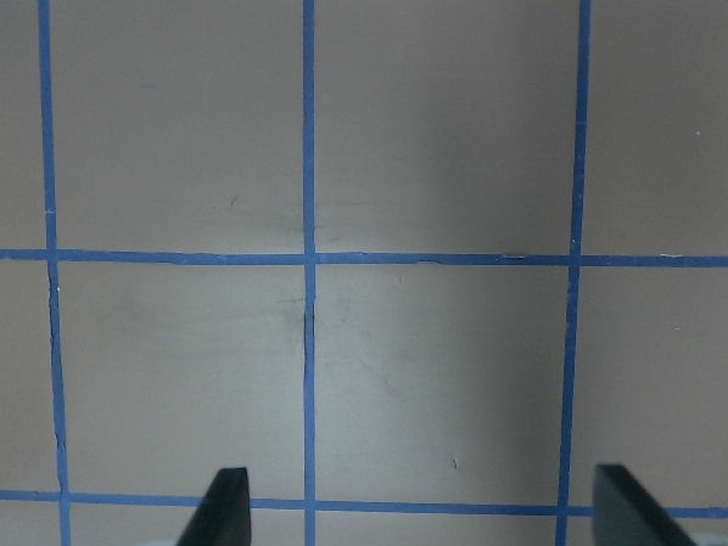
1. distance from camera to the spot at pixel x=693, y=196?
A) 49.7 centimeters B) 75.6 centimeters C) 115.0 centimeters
A
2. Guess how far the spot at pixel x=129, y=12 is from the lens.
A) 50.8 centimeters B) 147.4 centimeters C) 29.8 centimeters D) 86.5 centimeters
A
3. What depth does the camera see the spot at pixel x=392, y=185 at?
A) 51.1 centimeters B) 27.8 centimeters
A
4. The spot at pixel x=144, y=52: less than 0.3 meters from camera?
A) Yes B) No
B
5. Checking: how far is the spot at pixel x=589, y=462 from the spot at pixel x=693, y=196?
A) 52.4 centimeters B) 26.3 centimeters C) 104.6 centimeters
B
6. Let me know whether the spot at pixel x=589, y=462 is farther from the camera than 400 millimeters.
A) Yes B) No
A
